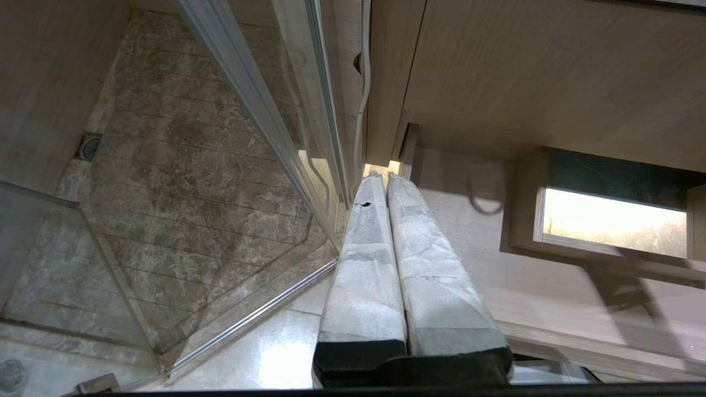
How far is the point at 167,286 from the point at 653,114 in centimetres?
108.9

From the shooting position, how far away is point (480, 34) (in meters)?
0.383

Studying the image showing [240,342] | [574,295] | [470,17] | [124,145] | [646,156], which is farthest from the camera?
[124,145]

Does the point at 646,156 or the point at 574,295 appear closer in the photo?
the point at 646,156

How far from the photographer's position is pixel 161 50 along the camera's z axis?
1.162m

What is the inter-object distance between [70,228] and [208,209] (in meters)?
0.336

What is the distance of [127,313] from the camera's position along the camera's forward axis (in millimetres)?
924

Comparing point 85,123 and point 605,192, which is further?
point 85,123

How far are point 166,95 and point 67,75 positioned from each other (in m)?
0.256

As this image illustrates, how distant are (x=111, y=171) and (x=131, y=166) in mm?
60

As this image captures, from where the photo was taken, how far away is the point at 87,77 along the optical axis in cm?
109.1

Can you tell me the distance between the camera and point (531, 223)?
66.6 cm

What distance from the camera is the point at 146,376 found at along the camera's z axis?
835mm

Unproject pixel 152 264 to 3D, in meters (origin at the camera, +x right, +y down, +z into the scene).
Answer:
(-0.552, 0.168, 0.989)

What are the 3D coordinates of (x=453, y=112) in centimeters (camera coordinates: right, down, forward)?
(16.0, -14.4, 56.0)

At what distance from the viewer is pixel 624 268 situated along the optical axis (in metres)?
0.750

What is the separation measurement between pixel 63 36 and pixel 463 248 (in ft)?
3.980

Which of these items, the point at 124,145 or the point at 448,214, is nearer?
the point at 448,214

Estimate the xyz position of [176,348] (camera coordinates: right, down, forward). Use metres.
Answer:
(-0.459, 0.377, 0.934)

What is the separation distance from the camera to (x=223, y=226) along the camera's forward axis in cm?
101.4

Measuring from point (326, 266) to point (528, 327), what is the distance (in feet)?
1.589

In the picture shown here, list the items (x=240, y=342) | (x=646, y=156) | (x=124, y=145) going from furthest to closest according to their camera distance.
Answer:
(x=124, y=145) > (x=240, y=342) > (x=646, y=156)

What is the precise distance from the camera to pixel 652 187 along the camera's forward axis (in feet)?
2.655
